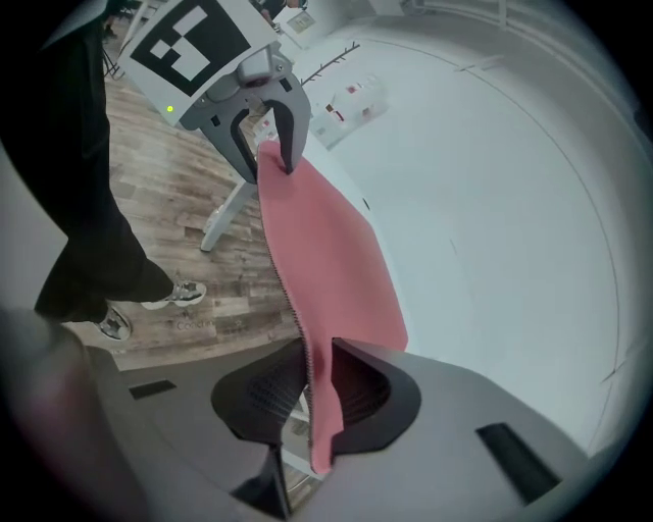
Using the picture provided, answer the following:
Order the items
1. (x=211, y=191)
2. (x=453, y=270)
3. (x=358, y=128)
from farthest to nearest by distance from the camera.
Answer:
(x=358, y=128) → (x=211, y=191) → (x=453, y=270)

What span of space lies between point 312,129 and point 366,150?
0.52 metres

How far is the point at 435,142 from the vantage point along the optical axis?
686 mm

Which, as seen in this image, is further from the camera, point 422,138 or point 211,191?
point 211,191

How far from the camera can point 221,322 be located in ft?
2.15

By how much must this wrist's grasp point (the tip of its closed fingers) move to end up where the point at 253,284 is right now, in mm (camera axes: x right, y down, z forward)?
(-443, 92, 801)

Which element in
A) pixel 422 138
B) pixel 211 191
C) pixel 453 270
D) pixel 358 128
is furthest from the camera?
pixel 358 128

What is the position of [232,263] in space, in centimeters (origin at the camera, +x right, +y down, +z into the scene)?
(-55.8, 1.1, 84.0)

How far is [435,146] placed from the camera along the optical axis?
68.9cm

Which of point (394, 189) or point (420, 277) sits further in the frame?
point (394, 189)

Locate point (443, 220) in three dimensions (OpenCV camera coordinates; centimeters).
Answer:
(60.4, -21.1, 66.7)

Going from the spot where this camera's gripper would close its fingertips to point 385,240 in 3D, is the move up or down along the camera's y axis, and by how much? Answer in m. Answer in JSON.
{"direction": "up", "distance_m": 0.175}

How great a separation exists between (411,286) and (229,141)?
84.9cm

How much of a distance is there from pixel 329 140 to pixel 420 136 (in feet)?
2.49

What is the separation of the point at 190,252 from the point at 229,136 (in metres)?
0.84

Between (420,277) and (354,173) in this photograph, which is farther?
(354,173)

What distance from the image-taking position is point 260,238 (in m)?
1.11

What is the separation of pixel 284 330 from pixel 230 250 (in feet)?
2.02

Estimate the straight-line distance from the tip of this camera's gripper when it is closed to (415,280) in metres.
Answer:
0.77

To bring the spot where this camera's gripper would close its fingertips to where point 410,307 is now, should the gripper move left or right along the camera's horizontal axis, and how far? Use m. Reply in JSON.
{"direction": "right", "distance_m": 0.442}

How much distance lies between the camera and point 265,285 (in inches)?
38.55

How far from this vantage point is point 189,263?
0.63 metres

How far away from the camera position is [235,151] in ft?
0.35

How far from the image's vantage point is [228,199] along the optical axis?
1.688ft

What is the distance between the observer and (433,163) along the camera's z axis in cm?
70.0

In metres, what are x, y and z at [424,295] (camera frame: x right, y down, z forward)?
(0.495, 0.167, 0.684)

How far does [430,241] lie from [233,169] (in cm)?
156.2
